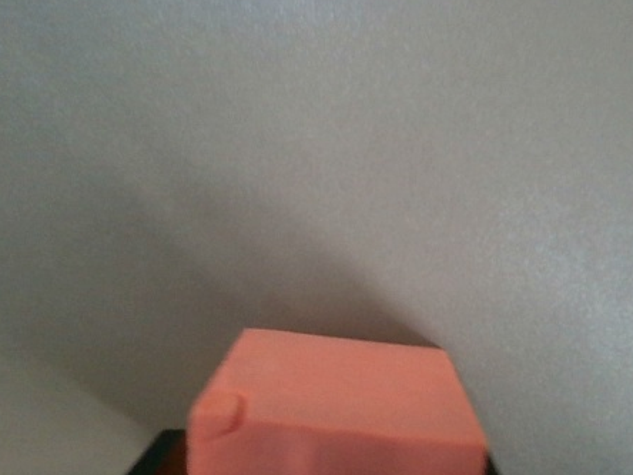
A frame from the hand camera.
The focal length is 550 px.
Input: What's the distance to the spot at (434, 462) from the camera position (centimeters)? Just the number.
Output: 10.8
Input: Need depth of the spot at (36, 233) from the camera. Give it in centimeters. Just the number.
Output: 17.4
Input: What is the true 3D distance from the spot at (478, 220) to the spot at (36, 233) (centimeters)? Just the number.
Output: 13.4
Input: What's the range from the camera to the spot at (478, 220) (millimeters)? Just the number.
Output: 162
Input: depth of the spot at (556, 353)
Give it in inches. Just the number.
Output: 6.5
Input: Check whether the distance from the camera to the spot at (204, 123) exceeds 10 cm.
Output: yes
